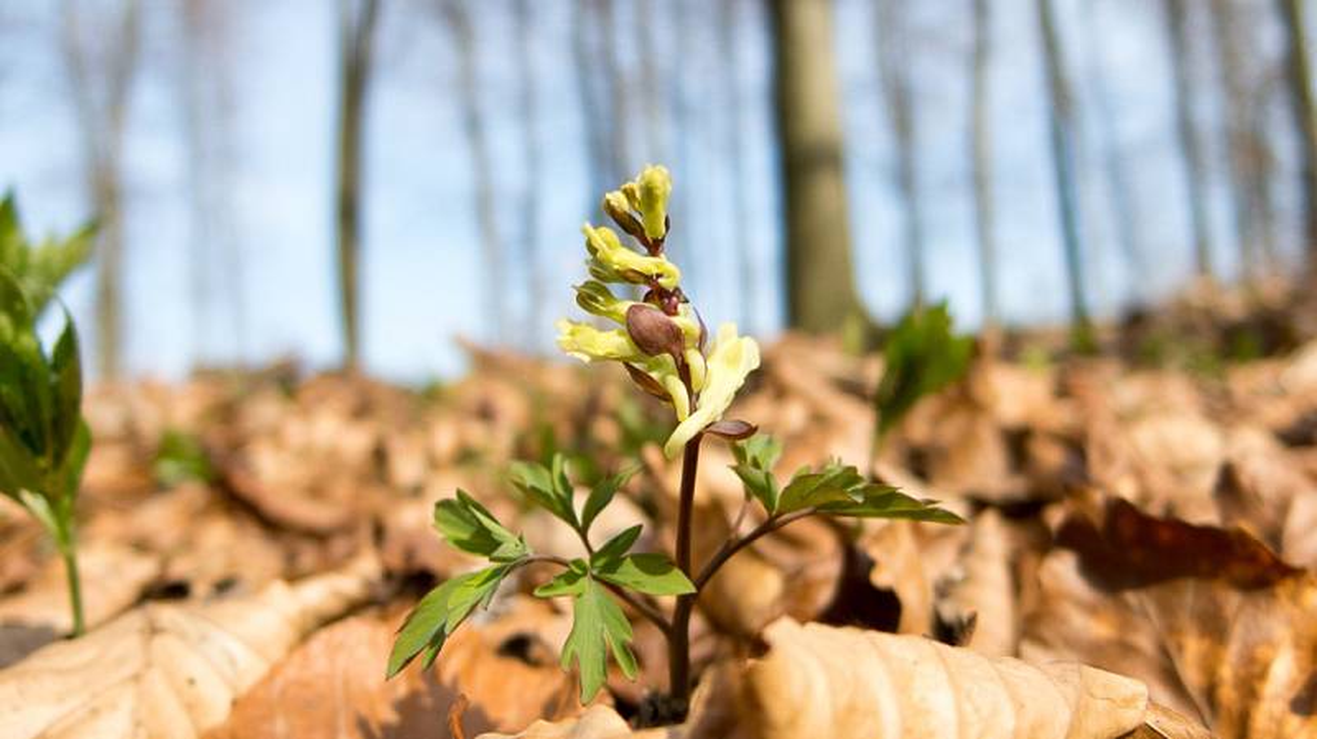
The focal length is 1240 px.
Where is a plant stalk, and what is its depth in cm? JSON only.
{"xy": [685, 567], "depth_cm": 29.0}
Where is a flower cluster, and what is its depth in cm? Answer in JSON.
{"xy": [657, 315], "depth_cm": 26.6}
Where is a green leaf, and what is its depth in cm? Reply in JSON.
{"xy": [65, 389], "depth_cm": 35.0}
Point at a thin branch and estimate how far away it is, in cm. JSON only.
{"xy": [616, 591], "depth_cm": 29.2}
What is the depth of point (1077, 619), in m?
0.352
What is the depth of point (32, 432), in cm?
34.9
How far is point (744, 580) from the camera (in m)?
0.408
